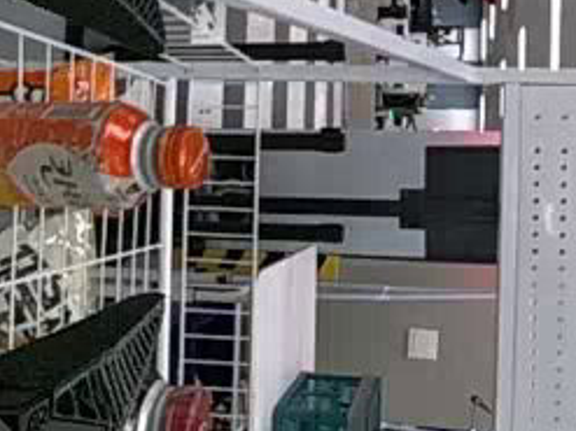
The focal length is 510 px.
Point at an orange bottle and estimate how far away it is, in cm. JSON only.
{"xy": [54, 154], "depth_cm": 28.5}
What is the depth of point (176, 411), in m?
0.31
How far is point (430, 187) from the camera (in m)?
1.46
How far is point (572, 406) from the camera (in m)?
0.48
